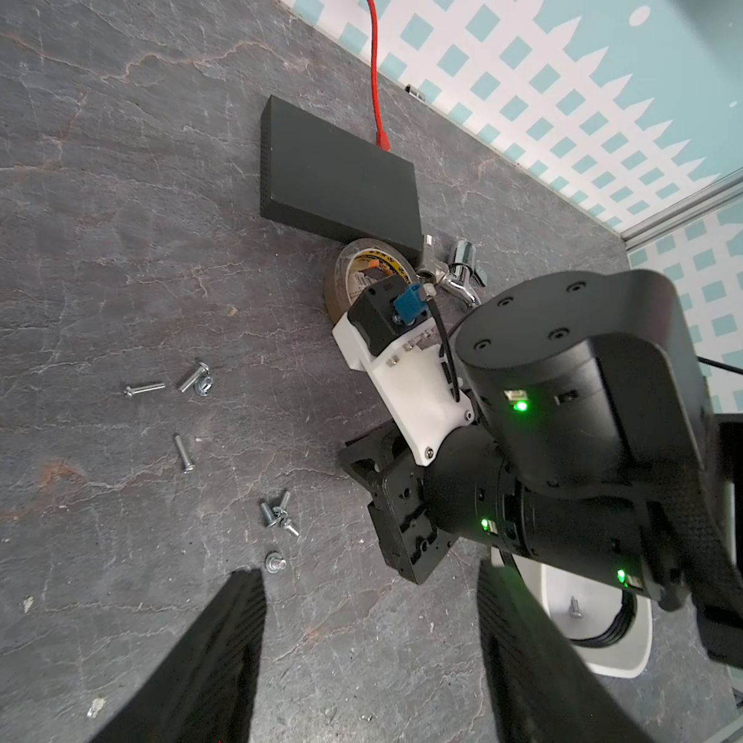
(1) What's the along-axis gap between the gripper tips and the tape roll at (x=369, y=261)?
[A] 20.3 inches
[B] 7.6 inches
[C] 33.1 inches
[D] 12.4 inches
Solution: [D] 12.4 inches
